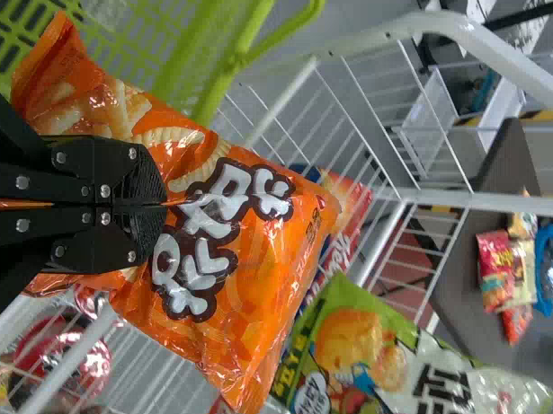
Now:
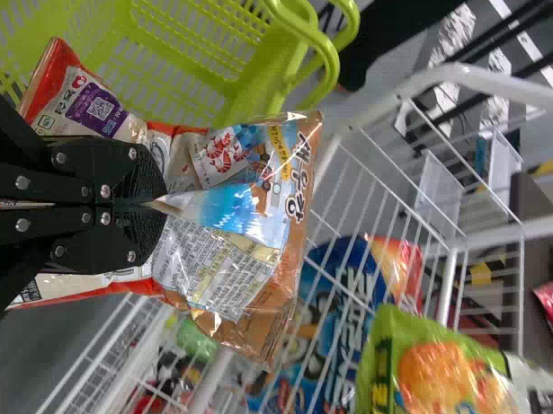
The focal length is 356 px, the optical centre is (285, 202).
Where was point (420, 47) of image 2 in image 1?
out of view
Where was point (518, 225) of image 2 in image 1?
[469, 193]
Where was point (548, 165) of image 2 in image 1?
[547, 115]
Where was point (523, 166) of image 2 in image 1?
[523, 109]
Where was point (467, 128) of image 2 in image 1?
hidden
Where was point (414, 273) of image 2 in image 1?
[358, 216]
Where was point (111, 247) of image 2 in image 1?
on the gripper
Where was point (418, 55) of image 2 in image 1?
out of view
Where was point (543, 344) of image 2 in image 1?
[465, 280]
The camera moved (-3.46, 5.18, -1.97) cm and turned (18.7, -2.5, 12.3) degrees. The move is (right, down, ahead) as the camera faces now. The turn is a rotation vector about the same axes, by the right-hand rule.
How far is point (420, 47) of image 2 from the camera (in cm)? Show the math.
Match in image 1: out of view, so can't triangulate
Depth by eye: about 286.6 cm
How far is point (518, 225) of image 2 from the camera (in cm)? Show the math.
Match in image 1: (469, 193)
Lens distortion: small
Corrected for the turn = (469, 193) rotated by (-18.7, 2.5, -12.3) degrees = (501, 269)
Disparity in y = 269 - 225 = 44 px
Pixels from centre = 269 - 202 = 67 px
Depth = (focal length * move down - pixels from centre * move ahead) / disparity = (356 * 5.18 - 67 * (-1.97)) / 44 = (1844.08 - (-131.99)) / 44 = 1976.07 / 44 = 44.9 cm
